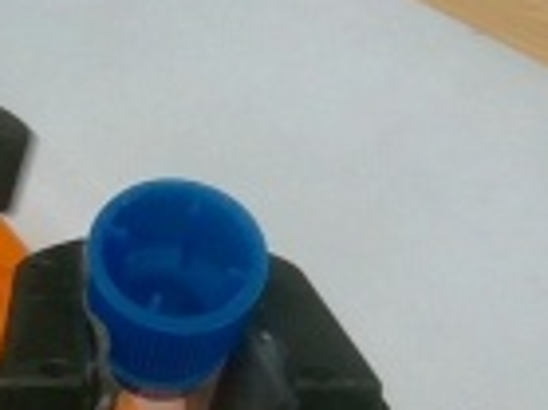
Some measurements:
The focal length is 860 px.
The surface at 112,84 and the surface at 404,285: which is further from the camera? The surface at 112,84
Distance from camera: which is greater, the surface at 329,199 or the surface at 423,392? The surface at 329,199
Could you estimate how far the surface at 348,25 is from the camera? 0.444 metres
